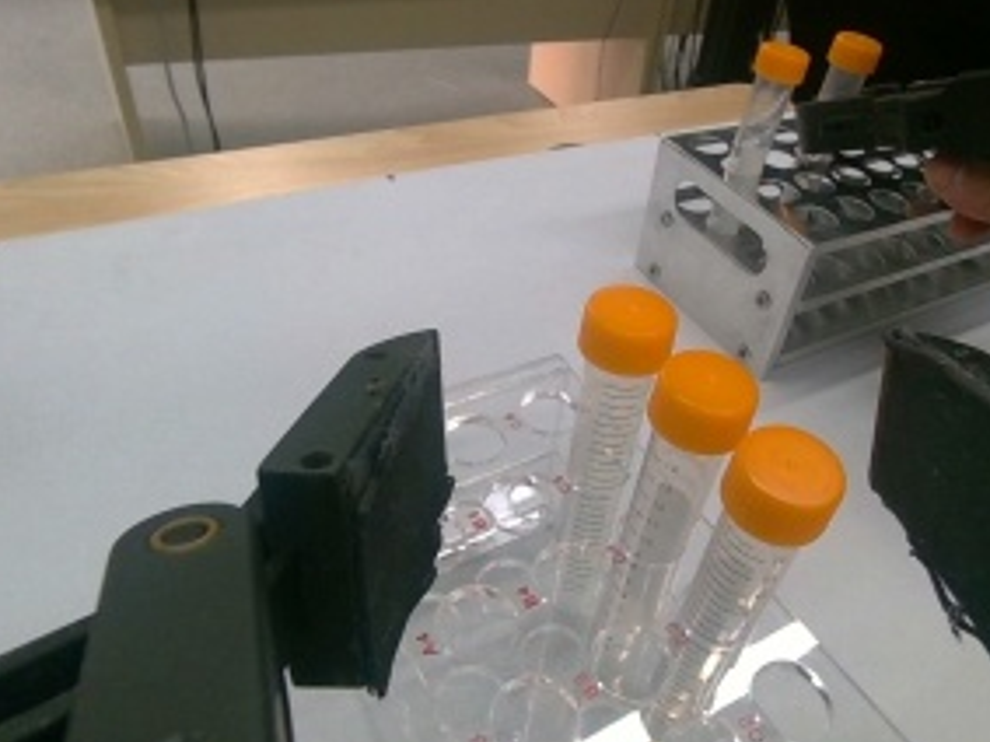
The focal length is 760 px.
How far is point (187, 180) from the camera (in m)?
0.45
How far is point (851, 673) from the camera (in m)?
0.24
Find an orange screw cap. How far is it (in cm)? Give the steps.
Pixel: (627, 327)
Opposite edges: (581, 321), (674, 339)
Span in the image = √((674 − 581)² + (339 − 321)²) = 95 px
Physical span ≈ 2.1 cm
Depth = focal length × physical span / span in the image = 760 × 2.1 / 95 = 16.8 cm
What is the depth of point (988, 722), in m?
0.24
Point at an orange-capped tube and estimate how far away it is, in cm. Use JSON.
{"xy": [781, 488], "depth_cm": 13.4}
